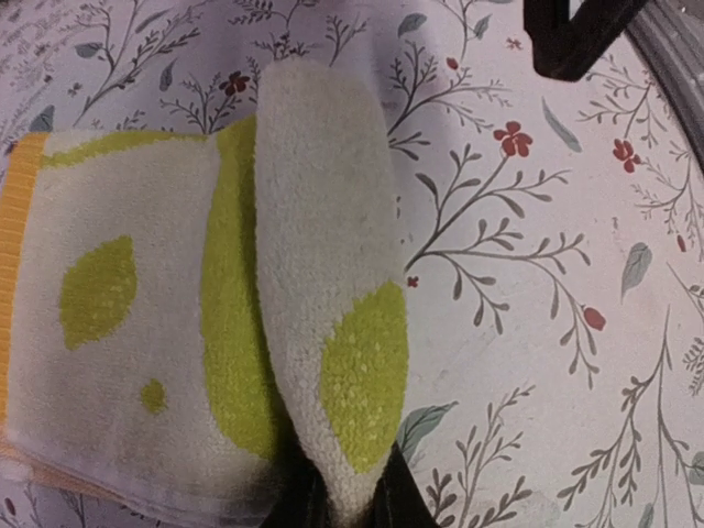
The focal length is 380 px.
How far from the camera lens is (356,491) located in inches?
2.54

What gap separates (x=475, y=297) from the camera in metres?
0.12

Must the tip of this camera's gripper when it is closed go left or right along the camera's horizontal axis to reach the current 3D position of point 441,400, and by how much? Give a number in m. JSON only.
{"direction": "right", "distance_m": 0.028}

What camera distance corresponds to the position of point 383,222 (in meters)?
0.09

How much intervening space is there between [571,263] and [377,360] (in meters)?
0.09

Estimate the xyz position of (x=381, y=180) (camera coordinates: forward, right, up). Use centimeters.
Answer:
(9.3, 0.8, 1.9)

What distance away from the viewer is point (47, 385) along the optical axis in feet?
0.29

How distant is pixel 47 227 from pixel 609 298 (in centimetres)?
20.6

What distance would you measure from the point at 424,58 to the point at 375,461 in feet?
0.53

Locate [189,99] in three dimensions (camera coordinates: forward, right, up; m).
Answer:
(0.147, -0.071, 0.071)

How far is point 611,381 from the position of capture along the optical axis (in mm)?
107

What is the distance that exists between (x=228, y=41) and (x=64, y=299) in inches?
5.57

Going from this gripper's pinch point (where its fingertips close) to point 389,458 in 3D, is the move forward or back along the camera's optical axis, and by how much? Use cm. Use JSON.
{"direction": "back", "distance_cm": 2.1}

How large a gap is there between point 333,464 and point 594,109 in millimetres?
188

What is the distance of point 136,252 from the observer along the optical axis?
0.342 ft

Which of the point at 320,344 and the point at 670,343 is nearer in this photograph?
the point at 320,344

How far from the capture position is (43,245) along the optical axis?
0.10m

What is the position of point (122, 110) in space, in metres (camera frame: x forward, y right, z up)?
(0.147, -0.108, 0.070)

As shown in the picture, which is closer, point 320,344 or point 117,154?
point 320,344

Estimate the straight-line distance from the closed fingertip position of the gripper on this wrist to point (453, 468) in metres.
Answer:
0.03

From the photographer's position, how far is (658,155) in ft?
0.46

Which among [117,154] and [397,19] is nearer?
[117,154]

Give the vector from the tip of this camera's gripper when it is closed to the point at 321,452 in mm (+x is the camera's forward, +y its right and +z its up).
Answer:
(-26, -6, 13)

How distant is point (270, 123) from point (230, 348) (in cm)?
5.6

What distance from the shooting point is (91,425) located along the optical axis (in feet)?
0.28

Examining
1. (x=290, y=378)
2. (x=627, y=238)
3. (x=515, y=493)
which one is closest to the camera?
(x=290, y=378)

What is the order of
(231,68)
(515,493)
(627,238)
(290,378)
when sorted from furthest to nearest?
(231,68)
(627,238)
(515,493)
(290,378)
